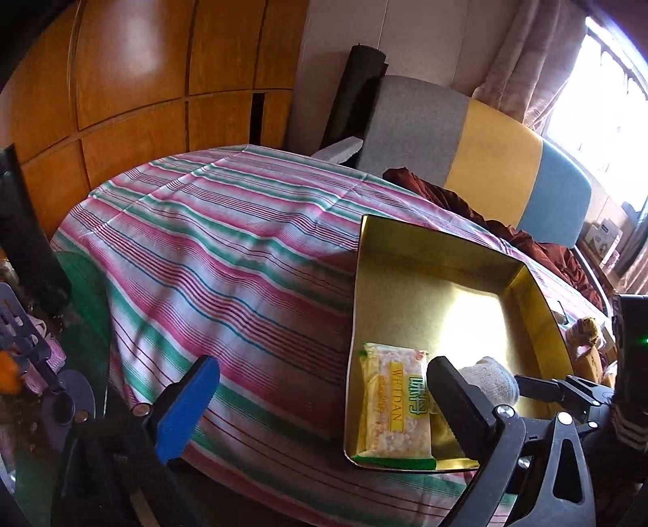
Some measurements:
the spot at pixel x=354, y=197 camera distance (centimeters): 44
the spot at pixel x=173, y=121 depth (centimeters): 55
camera range gap the spot at pixel x=381, y=89 over the spot at pixel x=522, y=380 (centimeters): 62
dist the spot at pixel x=354, y=197 to the spot at pixel x=173, y=121 (centimeters): 63
distance the spot at pixel x=147, y=159 to the spot at pixel x=416, y=154 (centimeters): 96
the spot at pixel x=147, y=159 depth from viewpoint (centimeters): 53
the spot at pixel x=416, y=154 distance from lens (centimeters): 85
